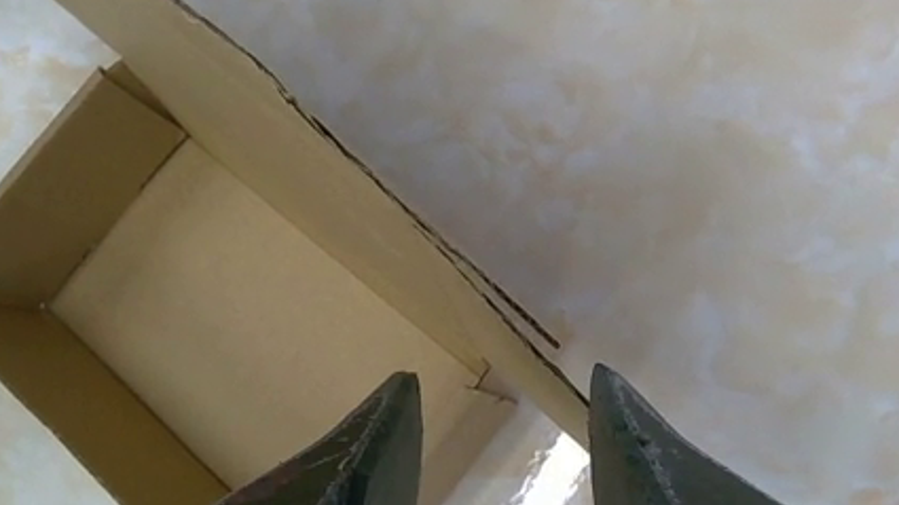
end effector tip to the box seen at (191, 282) distance - 0.211m
